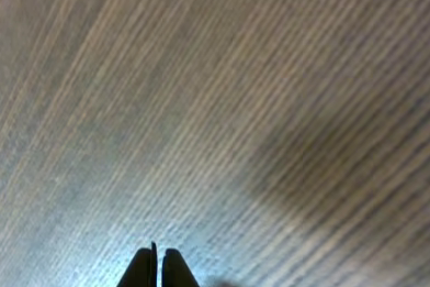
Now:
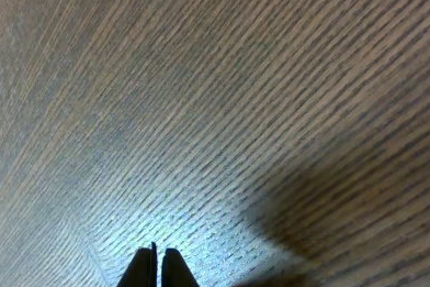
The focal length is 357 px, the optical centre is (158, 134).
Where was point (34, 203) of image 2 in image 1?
[4, 269]
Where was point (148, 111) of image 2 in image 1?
[97, 173]
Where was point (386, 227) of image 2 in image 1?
[280, 240]
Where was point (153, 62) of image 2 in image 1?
[96, 132]
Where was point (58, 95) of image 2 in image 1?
[19, 167]
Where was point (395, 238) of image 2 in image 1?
[287, 248]
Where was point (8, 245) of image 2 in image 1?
out of view
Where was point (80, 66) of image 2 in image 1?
[36, 141]
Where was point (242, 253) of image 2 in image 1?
hidden
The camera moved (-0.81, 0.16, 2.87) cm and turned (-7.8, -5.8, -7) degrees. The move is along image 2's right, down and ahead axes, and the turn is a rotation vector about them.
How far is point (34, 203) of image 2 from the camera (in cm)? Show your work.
Match in image 1: (4, 269)
Lens distortion: small
Without the rotation = (4, 269) rotated by (7.8, 5.8, 7) degrees = (39, 196)
Shift in y = 196 − 203 = -7 px, too small to triangulate
Depth ≈ 18.1 cm
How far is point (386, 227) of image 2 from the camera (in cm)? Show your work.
Match in image 1: (280, 240)
Lens distortion: small
Without the rotation = (280, 240) rotated by (7.8, 5.8, 7) degrees = (306, 208)
Shift in x = 306 − 386 = -80 px
Pixels from centre = 306 − 158 = 148 px
Depth = (focal length × move right − pixels from centre × move ahead) / shift = (357 × (-0.81) − 148 × 2.87) / (-80) = (-289.17 − 424.76) / (-80) = -713.93 / (-80) = 8.9 cm
